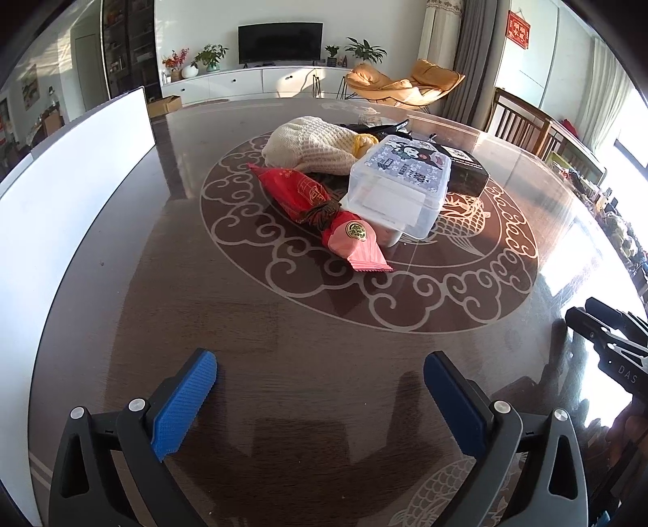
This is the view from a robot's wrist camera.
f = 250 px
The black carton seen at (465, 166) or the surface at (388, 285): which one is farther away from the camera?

The black carton seen at (465, 166).

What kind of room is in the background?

A living room

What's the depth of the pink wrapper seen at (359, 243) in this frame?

0.133 meters.

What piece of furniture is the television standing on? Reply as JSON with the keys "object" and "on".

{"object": "television", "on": "white cabinet"}

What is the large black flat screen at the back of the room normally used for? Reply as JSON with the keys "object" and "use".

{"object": "television", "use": "watching programmes and videos"}

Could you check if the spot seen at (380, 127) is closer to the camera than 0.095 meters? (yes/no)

No.

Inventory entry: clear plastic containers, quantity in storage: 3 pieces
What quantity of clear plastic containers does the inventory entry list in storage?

The entry lists 3 pieces in storage.

